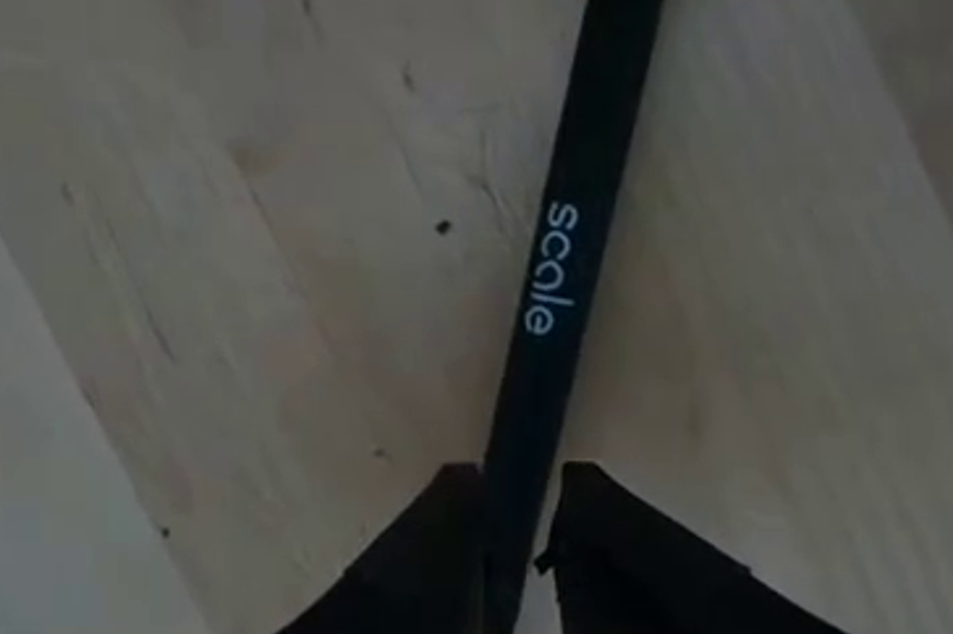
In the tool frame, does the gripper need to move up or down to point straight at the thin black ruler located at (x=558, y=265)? up
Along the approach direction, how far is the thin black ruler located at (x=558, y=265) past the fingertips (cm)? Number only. 1.0
